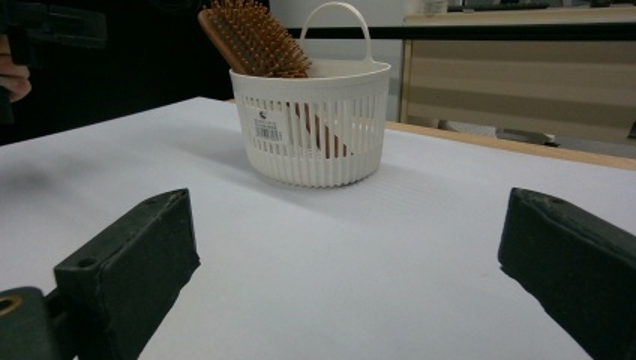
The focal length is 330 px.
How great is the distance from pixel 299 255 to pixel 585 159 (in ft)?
1.223

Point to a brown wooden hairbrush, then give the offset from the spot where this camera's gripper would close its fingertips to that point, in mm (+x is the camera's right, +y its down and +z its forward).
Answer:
[251, 38], offset (-76, -150, 217)

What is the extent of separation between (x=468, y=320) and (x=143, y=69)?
1166 millimetres

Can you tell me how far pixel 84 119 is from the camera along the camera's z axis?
0.920m

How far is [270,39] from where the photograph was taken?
335 millimetres

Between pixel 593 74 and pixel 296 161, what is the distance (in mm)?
1254

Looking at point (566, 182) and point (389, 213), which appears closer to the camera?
point (389, 213)

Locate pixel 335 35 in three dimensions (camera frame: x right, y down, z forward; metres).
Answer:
(0.067, -0.541, 1.218)

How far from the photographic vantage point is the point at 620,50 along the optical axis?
1.003 metres

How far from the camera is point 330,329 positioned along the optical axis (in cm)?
17.1

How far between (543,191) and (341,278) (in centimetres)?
21.1

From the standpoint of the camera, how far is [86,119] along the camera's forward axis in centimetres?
92.2

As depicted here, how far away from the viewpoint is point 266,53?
0.328m

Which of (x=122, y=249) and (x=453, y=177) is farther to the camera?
(x=453, y=177)

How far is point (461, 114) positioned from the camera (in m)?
1.381

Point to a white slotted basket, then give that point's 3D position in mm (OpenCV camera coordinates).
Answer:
(315, 138), at (-1, -35, 280)

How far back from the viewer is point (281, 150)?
0.295 meters

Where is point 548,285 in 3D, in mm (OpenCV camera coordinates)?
(56, 26, 78)

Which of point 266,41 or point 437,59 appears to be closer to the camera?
point 266,41
